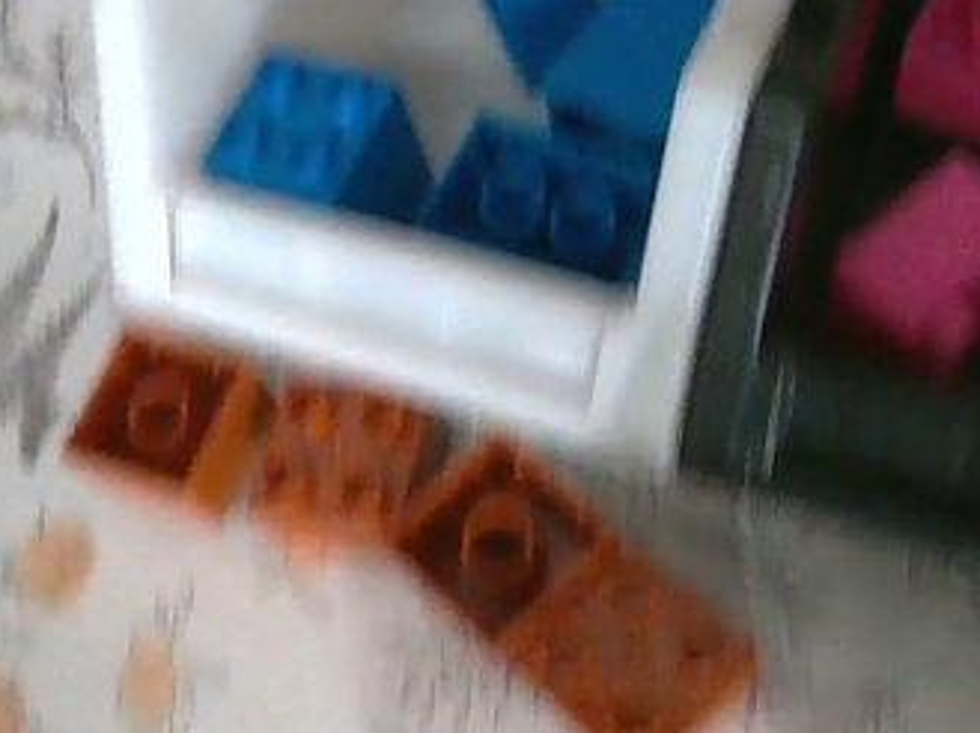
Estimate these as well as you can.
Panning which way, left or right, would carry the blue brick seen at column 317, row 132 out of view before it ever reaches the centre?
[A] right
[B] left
A
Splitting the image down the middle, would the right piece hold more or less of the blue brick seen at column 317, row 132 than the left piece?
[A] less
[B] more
A
